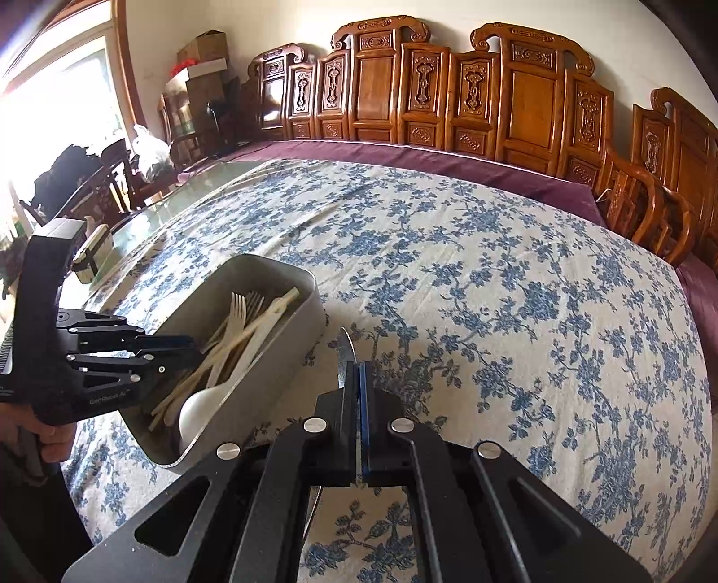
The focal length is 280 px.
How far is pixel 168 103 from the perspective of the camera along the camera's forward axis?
3.741 ft

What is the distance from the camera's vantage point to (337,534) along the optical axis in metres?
0.139

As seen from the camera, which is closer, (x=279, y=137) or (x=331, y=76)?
(x=331, y=76)

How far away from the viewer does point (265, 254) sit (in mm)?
363

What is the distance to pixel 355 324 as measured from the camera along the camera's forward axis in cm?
26.6

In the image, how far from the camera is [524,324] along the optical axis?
24.3 centimetres

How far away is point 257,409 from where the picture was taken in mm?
196

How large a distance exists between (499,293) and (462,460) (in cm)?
24.8

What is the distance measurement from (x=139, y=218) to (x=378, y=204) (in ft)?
2.323

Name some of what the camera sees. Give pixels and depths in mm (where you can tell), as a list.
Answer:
- fork [237, 309]: 251 mm
- tray [278, 273]: 269 mm
- bright window [54, 90]
- metal spoon [348, 354]
- cloth [493, 268]: 301 mm

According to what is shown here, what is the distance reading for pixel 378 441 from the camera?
0.075 meters

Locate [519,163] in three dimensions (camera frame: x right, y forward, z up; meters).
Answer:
(0.637, 0.847, 0.548)

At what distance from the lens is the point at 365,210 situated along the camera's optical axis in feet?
1.379

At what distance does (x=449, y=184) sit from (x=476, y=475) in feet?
1.686

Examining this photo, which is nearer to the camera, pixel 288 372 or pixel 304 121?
pixel 288 372

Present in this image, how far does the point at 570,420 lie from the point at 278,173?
2.284ft

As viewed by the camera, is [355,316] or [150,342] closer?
[150,342]

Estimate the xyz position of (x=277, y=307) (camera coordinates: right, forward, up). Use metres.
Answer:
(-0.080, 0.268, -0.005)
